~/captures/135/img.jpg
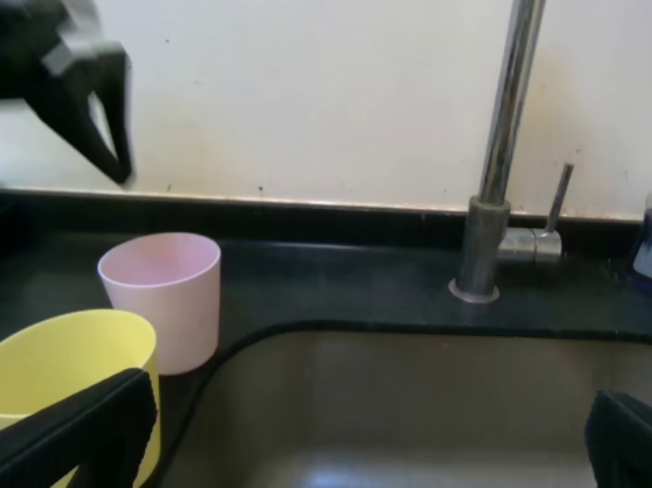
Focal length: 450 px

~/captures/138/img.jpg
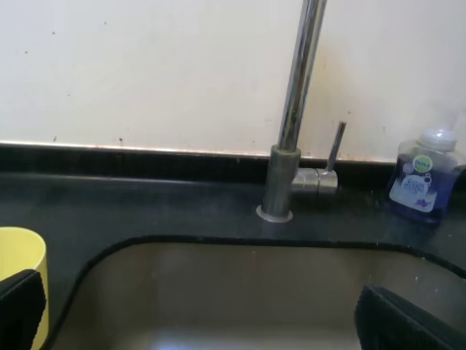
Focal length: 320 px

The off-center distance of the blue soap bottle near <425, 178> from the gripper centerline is 29.5 centimeters right.
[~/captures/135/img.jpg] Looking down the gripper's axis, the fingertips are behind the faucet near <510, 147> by 29.9 centimeters.
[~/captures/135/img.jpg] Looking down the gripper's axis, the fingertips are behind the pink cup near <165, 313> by 16.4 centimeters.
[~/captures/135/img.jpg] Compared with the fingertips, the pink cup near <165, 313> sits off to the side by 13.8 centimeters left.
